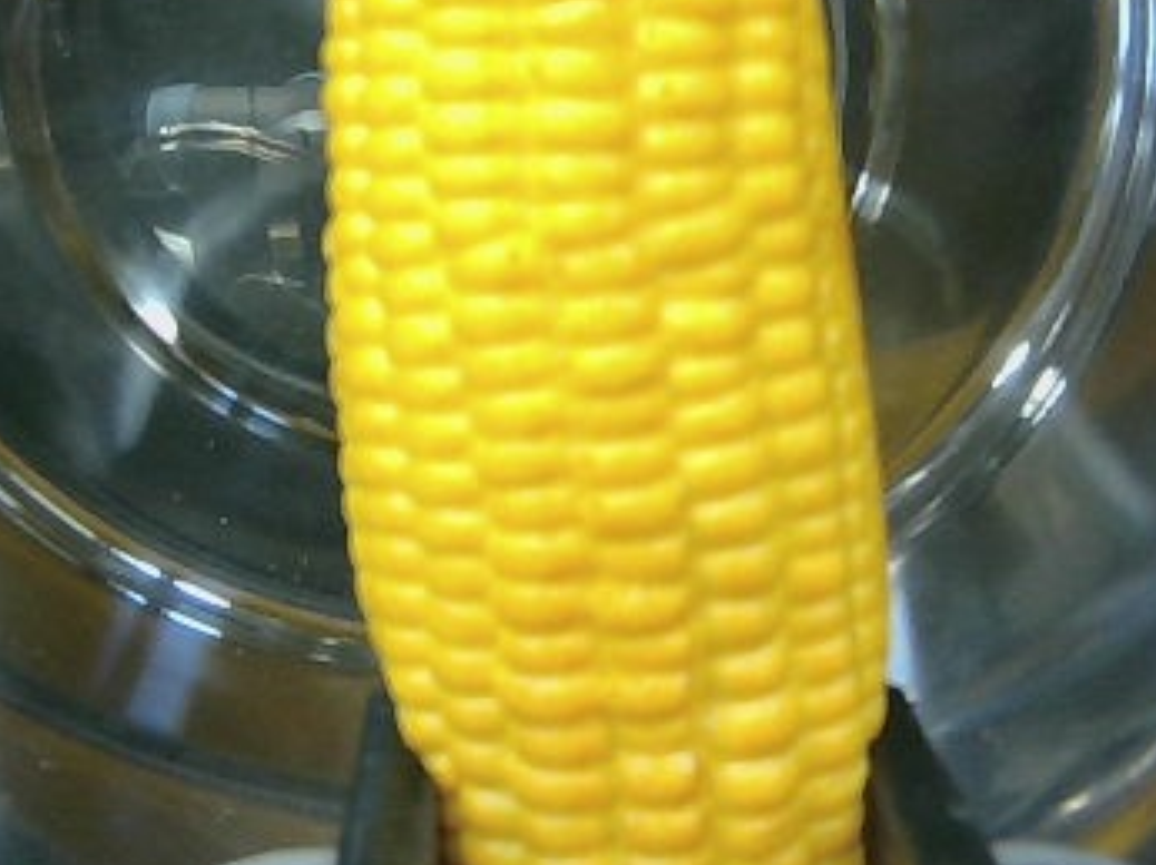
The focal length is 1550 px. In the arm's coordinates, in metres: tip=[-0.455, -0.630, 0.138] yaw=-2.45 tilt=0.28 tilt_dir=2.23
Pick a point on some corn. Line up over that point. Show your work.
Corn: at (613, 475)
Spot straight below the gripper: (632, 777)
Gap right in the image ≈ -0.004 m
Gap up in the image ≈ 0.047 m
Image right, in the arm's axes = (cos(yaw), sin(yaw)) = (cos(-2.45), sin(-2.45)) = (-0.770, -0.638)
Image up, in the arm's axes = (-sin(yaw), cos(yaw)) = (0.638, -0.770)
Move = gap right × image right + gap up × image up = -0.004 × (-0.770, -0.638) + 0.047 × (0.638, -0.770) = (0.033, -0.034) m
New position = tip + move = (-0.455, -0.630) + (0.033, -0.034) = (-0.422, -0.664) m
Length of the move = √(0.033² + (-0.034)²) = 0.047 m
Lined up before the move (within 0.02 m)? 0.047 ≥ 0.02, so no
